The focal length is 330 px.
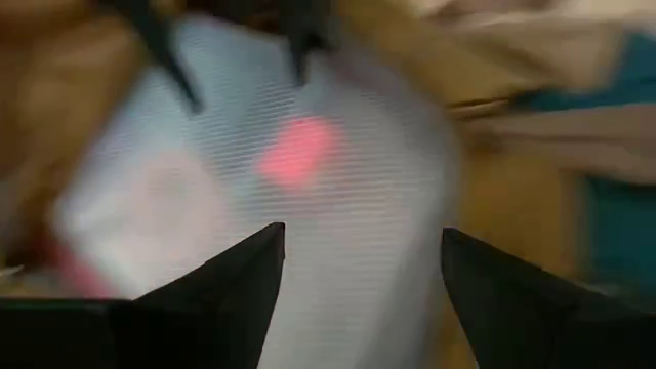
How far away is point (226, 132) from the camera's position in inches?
8.13

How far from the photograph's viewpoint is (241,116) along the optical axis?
0.205 metres

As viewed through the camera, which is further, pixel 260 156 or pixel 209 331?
pixel 260 156

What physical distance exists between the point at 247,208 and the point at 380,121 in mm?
92

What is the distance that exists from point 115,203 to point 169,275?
67 millimetres

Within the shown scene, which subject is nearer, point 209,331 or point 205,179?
point 209,331

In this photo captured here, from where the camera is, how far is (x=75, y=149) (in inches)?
9.55

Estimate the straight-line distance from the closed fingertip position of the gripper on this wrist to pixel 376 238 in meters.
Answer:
0.067

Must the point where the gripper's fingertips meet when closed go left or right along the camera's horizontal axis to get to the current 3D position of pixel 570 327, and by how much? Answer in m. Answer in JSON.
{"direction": "right", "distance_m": 0.031}

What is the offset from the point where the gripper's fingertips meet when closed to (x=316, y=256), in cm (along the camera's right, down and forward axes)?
(-1.8, 1.9, 7.2)

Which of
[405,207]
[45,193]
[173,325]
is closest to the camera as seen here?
[173,325]

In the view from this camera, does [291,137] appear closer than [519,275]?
No

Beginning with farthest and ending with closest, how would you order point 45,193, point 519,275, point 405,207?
1. point 45,193
2. point 405,207
3. point 519,275

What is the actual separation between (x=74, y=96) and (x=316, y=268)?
223mm

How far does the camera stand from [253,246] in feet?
0.284

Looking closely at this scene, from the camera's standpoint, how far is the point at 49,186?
9.48 inches

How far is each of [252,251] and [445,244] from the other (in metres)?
0.057

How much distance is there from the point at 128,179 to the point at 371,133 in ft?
0.543

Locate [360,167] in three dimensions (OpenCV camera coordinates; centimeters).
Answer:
(1.6, -1.1, 18.2)

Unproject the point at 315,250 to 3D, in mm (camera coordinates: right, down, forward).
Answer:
(-9, 35, 182)

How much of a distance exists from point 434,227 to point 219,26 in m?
0.185

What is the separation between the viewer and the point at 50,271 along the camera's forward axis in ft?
0.752

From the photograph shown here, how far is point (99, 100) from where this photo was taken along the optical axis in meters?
0.242

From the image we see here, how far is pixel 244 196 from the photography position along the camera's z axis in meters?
0.197

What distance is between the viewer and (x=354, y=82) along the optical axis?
0.189 m

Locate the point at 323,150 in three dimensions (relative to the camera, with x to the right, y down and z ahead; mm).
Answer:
(-4, -21, 188)

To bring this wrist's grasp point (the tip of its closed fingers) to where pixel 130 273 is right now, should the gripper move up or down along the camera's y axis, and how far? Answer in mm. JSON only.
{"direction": "down", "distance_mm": 35}
